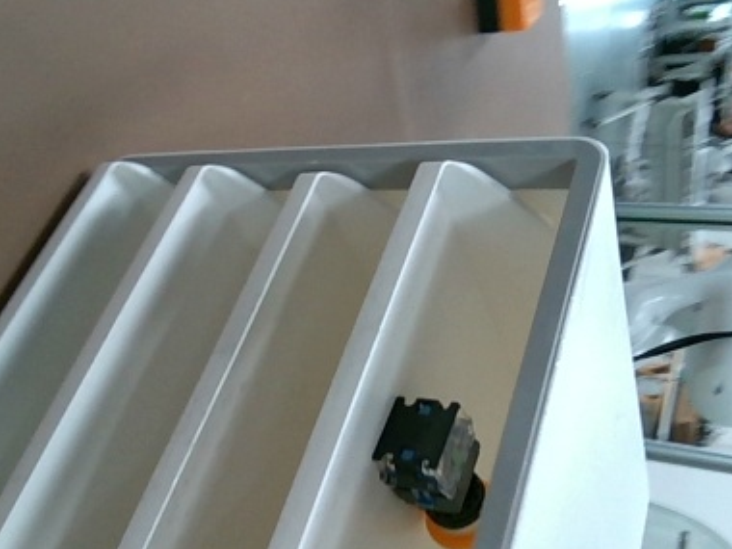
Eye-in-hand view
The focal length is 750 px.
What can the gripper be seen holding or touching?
Nothing that can be seen
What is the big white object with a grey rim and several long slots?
A divided bin or tray
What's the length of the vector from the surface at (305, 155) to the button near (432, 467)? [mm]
169 millimeters
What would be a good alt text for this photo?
A white bin with long divided slots on a brown surface, with a black and orange part lying in the rightmost slot.
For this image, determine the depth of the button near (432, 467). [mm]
282 millimeters
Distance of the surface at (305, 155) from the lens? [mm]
372 millimeters
